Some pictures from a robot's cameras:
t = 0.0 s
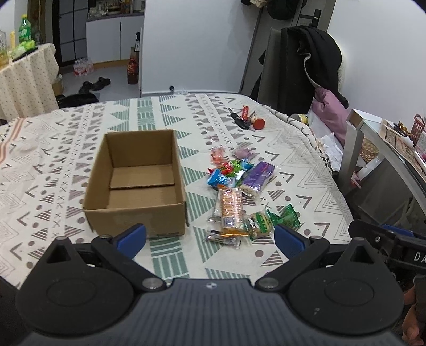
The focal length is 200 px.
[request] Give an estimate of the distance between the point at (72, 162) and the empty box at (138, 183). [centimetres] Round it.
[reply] 21cm
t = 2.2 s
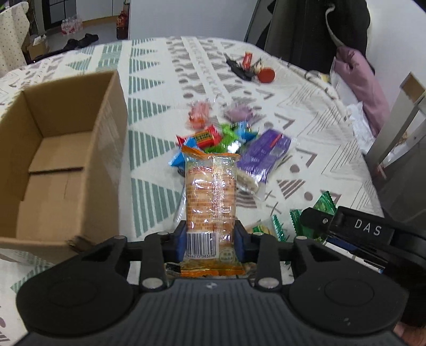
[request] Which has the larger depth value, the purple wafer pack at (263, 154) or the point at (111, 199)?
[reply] The purple wafer pack at (263, 154)
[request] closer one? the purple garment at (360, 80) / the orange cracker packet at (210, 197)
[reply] The orange cracker packet
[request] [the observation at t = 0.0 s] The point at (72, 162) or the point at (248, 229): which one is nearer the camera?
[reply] The point at (248, 229)
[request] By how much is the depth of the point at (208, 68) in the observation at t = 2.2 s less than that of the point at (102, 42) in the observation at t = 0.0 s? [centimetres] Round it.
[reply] 142cm
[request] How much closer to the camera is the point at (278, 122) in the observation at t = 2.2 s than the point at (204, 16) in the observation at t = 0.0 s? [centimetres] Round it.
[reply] 81cm
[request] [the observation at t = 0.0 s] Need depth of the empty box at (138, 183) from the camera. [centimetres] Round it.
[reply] 40cm
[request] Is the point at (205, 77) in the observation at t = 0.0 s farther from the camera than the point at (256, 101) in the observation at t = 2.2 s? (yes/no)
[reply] Yes
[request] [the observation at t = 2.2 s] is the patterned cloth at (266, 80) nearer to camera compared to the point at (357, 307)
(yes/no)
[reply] No
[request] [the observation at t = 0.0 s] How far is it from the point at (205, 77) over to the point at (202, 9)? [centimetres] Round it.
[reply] 62cm
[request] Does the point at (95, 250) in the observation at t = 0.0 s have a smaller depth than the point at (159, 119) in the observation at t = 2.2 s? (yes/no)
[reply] Yes
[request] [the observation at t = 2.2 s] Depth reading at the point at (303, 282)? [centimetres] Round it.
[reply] 6cm
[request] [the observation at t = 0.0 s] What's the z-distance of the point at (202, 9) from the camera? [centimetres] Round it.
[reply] 108cm
